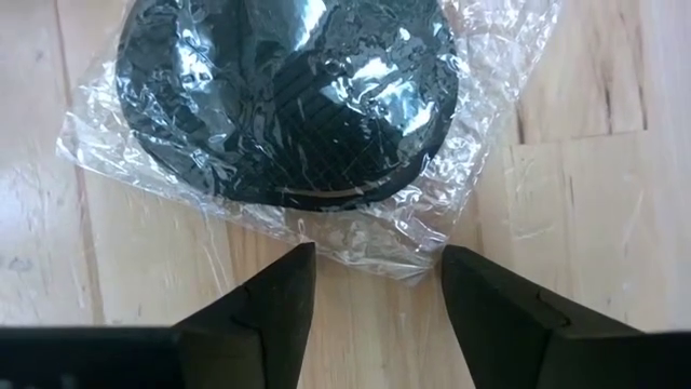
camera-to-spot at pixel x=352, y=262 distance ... 10.5 cm.
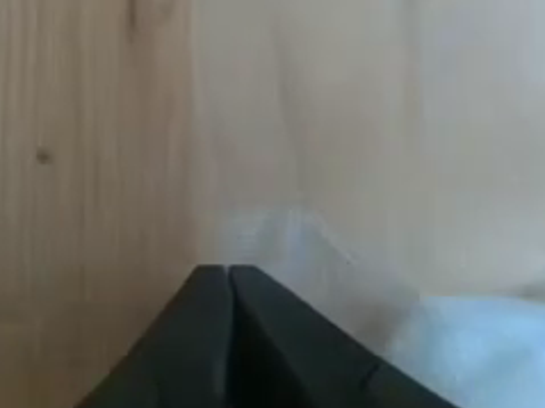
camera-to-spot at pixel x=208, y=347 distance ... 7.7 cm.
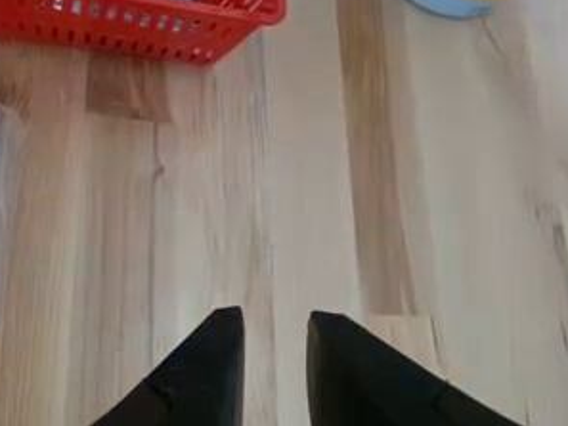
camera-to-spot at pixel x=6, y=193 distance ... 24.4 cm.
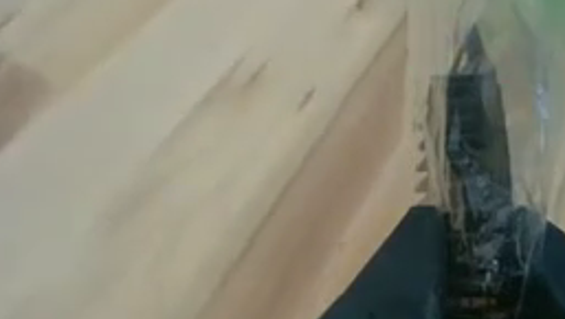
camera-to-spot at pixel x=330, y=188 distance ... 32.9 cm.
